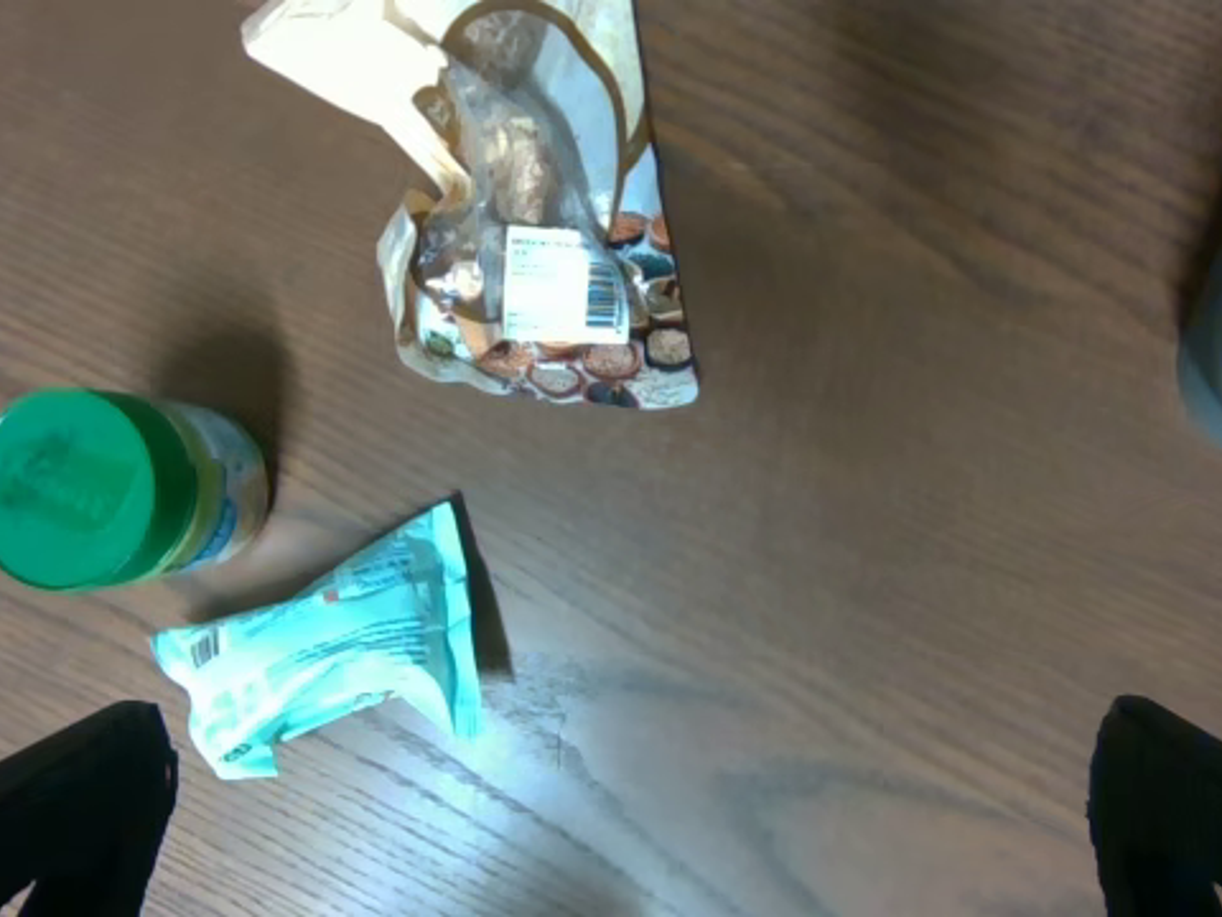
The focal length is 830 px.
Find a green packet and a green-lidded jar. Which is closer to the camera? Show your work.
Green packet: pixel (294, 663), depth ≈ 29.0 cm
Green-lidded jar: pixel (118, 482), depth ≈ 25.9 cm
Depths: 25.9 < 29.0
Closer to the camera: green-lidded jar
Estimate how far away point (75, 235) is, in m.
0.354
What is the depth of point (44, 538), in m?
0.259
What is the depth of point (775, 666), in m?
0.318
